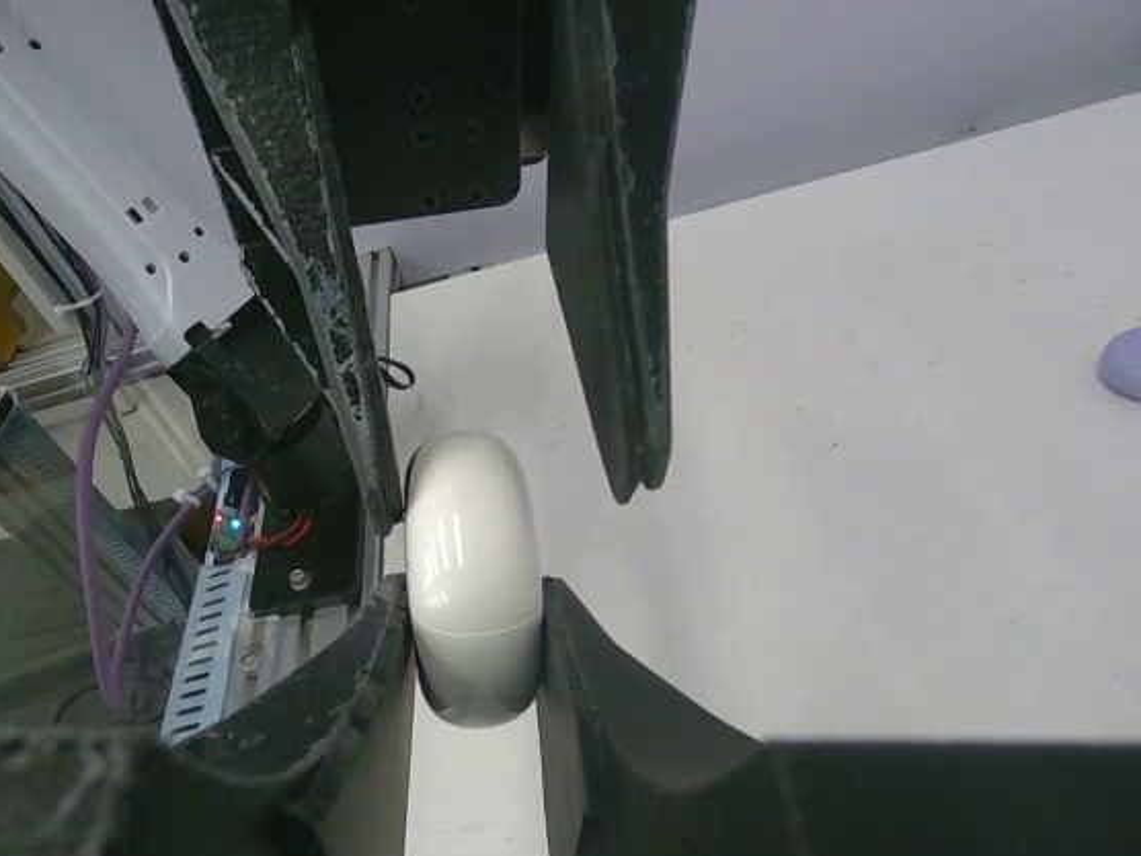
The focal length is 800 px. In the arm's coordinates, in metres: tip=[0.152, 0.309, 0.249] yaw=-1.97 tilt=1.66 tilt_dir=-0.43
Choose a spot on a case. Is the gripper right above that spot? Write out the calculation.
Case: at (477, 588)
Spot straight below the gripper: (479, 592)
Offset right in the picture ≈ 0.007 m
Offset up in the picture ≈ -0.022 m
Picture right, in the arm's axes = (cos(yaw), sin(yaw)) = (cos(-1.97), sin(-1.97)) = (-0.389, -0.921)
Picture up, in the arm's axes = (-sin(yaw), cos(yaw)) = (0.921, -0.389)
Move = offset right × picture right + offset up × picture up = 0.007 × (-0.389, -0.921) + (-0.022) × (0.921, -0.389) = (-0.023, 0.002) m
Goal = tip + move = (0.152, 0.309) + (-0.023, 0.002) = (0.129, 0.311) m
Length of the move = √((-0.023)² + 0.002²) = 0.023 m
Lined up (within 0.02 m)? 0.023 ≥ 0.02, so no
